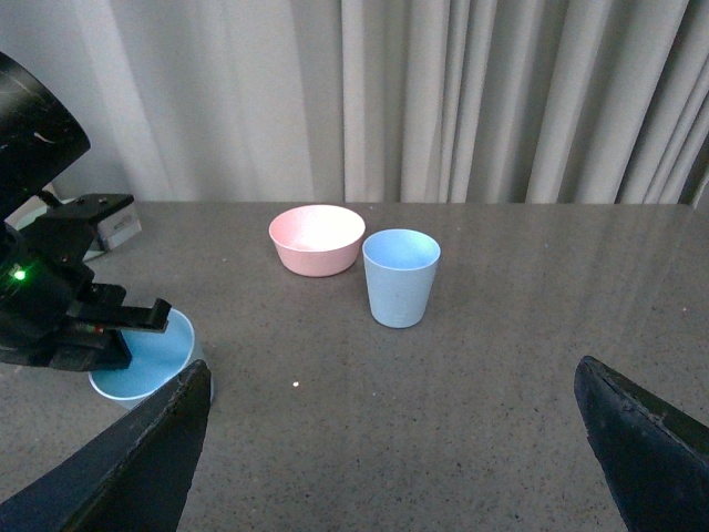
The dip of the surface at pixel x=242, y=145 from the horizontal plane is 82 degrees.
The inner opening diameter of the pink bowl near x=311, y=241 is 12cm.
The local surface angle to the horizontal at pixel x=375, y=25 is 87 degrees.
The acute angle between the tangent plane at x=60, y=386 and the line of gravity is 90 degrees.
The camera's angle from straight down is 58 degrees.
